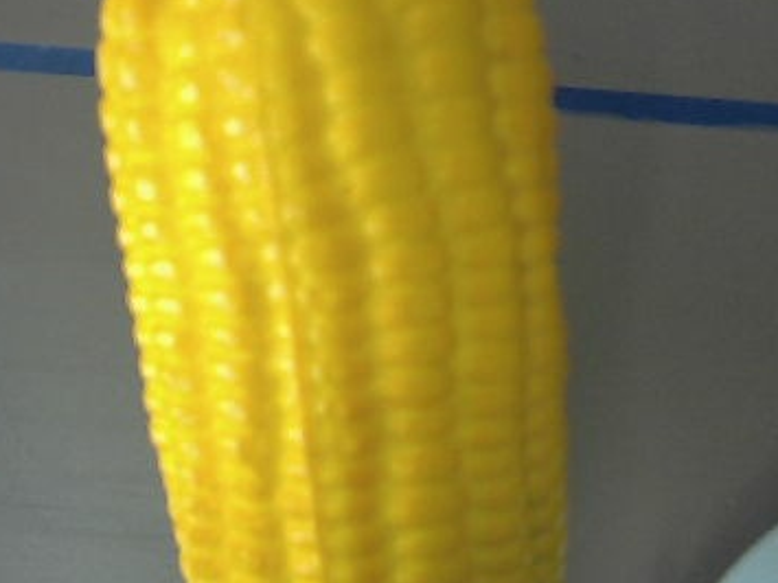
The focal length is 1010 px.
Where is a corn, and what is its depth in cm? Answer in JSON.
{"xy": [327, 117], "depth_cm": 9.8}
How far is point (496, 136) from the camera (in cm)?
10.3
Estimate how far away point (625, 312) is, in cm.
35.0
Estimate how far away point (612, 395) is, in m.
0.351
